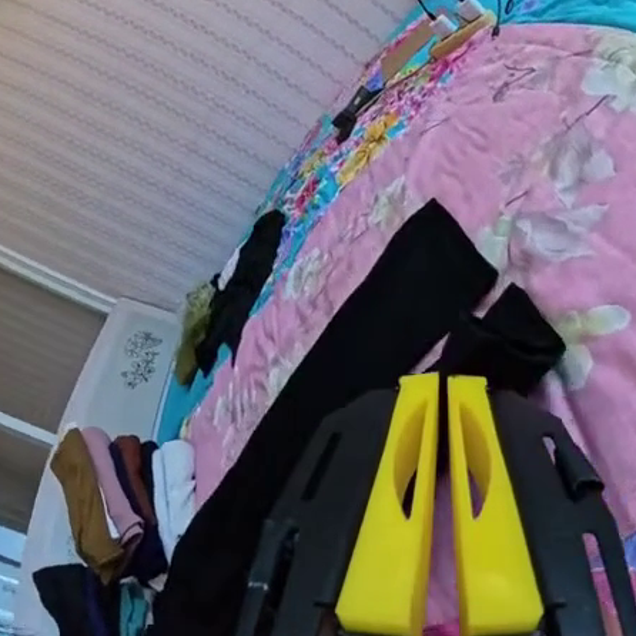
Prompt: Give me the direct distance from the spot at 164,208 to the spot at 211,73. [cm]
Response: 64 centimeters

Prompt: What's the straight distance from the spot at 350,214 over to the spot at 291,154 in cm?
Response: 116 centimeters

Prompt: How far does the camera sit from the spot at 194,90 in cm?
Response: 155 centimeters

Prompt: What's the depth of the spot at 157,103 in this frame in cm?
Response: 157 centimeters

